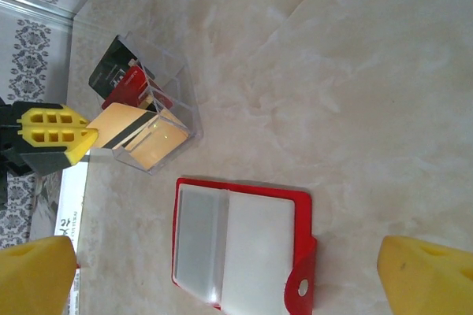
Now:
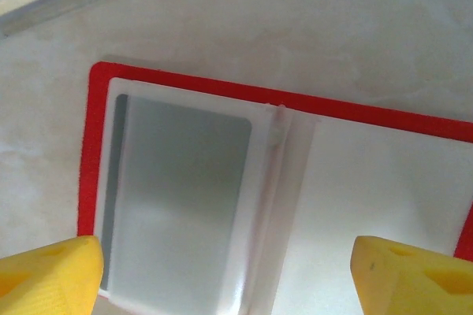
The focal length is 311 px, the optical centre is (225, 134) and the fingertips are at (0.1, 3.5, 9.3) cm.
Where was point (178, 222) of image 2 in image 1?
[195, 241]
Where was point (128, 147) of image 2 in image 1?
[181, 211]
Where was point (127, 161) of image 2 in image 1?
[181, 217]
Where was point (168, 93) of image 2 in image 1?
[192, 188]
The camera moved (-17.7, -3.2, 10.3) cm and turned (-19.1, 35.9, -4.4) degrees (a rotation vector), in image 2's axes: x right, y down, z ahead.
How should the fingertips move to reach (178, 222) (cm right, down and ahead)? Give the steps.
In image 1: (195, 241)
Lens distortion: small
Corrected for the turn = (195, 241) rotated by (19.1, -35.9, 4.4) degrees = (-47, 134)
Parallax in x = -47 - 178 = -225 px
Pixels from centre = -47 - 225 = -272 px
Depth = (focal length · move right - pixels from centre · move ahead) / parallax = (311 · (-17.7) - (-272) · 10.3) / (-225) = (-5504.7 - (-2801.6)) / (-225) = -2703.1 / (-225) = 12.0 cm
Right of the camera = (x - centre x) · depth / focal length = (178 - 225) · 12.0 / 311 = -1.8 cm
Down from the camera = (y - centre y) · depth / focal length = (222 - 134) · 12.0 / 311 = 3.4 cm
From the fingertips = (right, down, depth) - fingertips = (-1.8, 3.4, 12.0) - (0.1, 3.5, 9.3) = (-1.9, -0.1, 2.7) cm
If I closed now, would that point be between the fingertips? no
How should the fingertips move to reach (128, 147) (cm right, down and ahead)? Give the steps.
In image 1: (181, 211)
Lens distortion: small
Corrected for the turn = (181, 211) rotated by (19.1, -35.9, 4.4) degrees = (-75, 96)
Parallax in x = -75 - 128 = -203 px
Pixels from centre = -75 - 225 = -300 px
Depth = (focal length · move right - pixels from centre · move ahead) / parallax = (311 · (-17.7) - (-300) · 10.3) / (-203) = (-5504.7 - (-3090)) / (-203) = -2414.7 / (-203) = 11.9 cm
Right of the camera = (x - centre x) · depth / focal length = (128 - 225) · 11.9 / 311 = -3.7 cm
Down from the camera = (y - centre y) · depth / focal length = (147 - 134) · 11.9 / 311 = 0.5 cm
From the fingertips = (right, down, depth) - fingertips = (-3.7, 0.5, 11.9) - (0.1, 3.5, 9.3) = (-3.8, -3.0, 2.6) cm
If I closed now, would that point be between the fingertips? no
